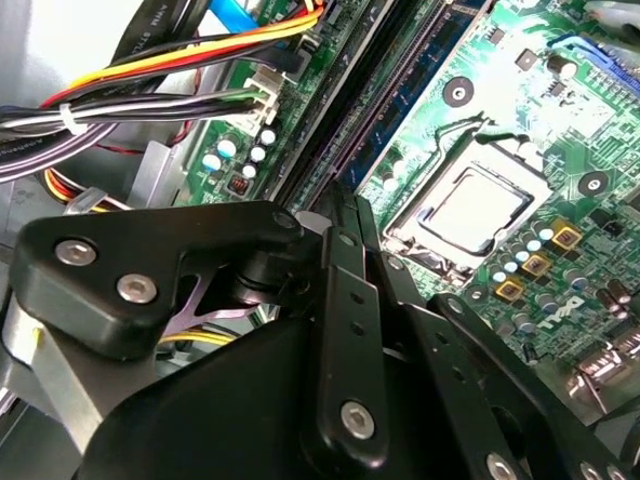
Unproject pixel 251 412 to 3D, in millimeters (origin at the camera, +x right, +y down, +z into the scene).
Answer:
(-10, 26, 65)

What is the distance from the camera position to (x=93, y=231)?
0.08 m

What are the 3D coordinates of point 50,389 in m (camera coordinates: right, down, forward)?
(-0.045, 0.025, 0.070)

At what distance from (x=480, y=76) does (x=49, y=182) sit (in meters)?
0.17

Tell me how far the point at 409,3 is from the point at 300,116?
2.20 inches

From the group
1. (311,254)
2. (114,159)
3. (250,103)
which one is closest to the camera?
(311,254)

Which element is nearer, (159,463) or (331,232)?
(159,463)

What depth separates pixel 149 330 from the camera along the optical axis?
0.224 feet

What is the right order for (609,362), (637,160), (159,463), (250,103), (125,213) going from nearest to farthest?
1. (159,463)
2. (125,213)
3. (250,103)
4. (637,160)
5. (609,362)

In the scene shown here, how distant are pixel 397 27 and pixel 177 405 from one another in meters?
0.14

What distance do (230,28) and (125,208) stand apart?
10.2cm

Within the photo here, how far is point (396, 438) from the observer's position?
72 mm

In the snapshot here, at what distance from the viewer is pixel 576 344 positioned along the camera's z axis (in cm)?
24.1

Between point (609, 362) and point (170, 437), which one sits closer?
point (170, 437)

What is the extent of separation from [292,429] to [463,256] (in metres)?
0.16

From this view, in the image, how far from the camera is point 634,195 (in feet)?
0.62

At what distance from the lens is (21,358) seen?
0.07 metres

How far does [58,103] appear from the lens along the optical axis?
0.402 ft

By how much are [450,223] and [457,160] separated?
3.0 centimetres

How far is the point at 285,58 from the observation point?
135 mm

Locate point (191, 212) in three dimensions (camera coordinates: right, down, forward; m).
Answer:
(-0.029, -0.006, 0.098)

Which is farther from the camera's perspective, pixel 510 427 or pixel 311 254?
pixel 311 254

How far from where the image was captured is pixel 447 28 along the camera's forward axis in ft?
0.50
